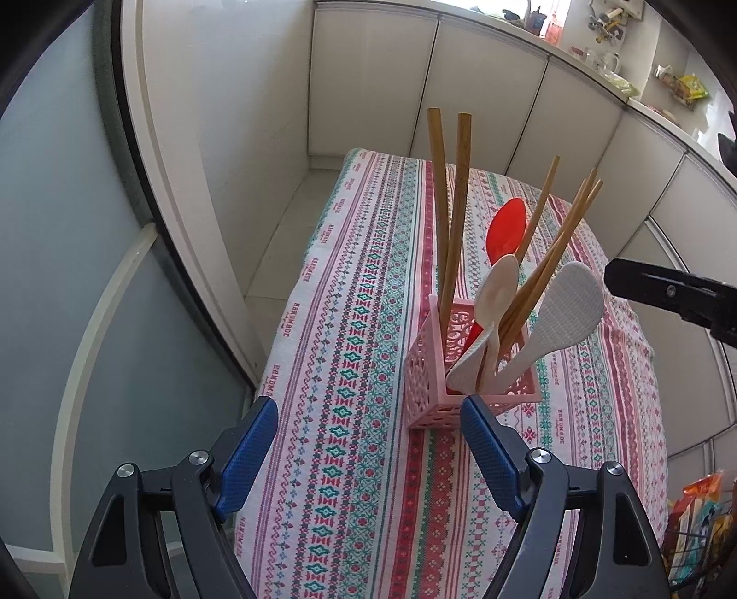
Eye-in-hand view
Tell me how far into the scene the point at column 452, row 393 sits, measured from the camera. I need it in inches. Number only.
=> 6.6
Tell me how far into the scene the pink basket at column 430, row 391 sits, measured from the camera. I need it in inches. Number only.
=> 6.9
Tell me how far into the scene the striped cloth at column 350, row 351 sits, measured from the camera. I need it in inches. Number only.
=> 10.9
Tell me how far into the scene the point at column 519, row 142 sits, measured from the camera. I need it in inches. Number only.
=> 32.5
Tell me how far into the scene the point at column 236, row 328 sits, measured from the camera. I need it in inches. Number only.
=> 14.5
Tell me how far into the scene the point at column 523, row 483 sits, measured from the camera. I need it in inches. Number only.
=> 2.5
